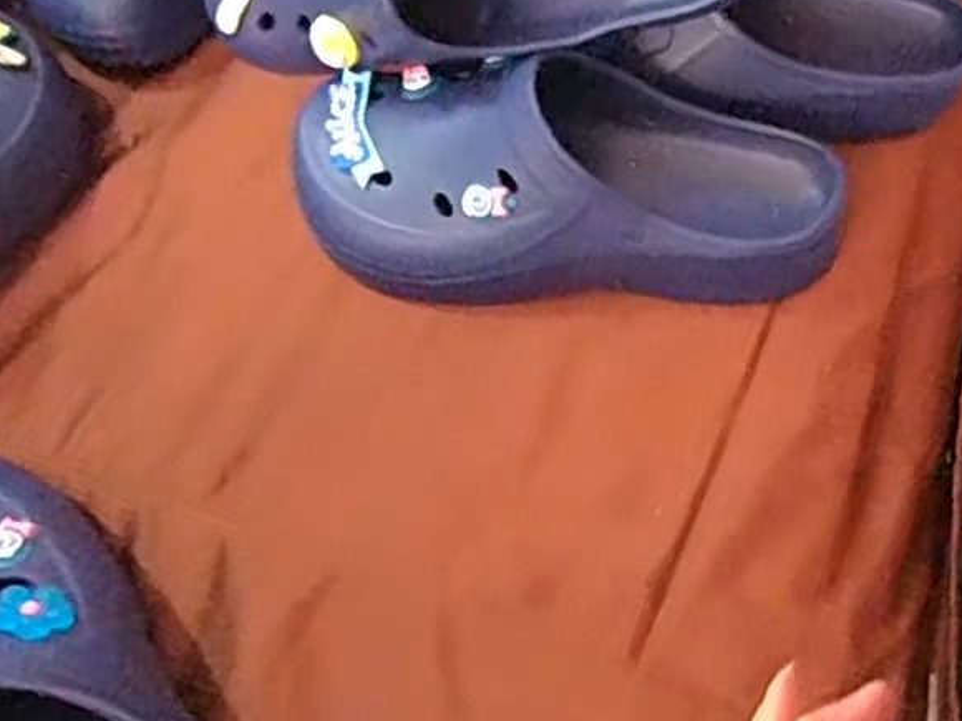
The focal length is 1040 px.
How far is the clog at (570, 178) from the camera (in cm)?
48.1
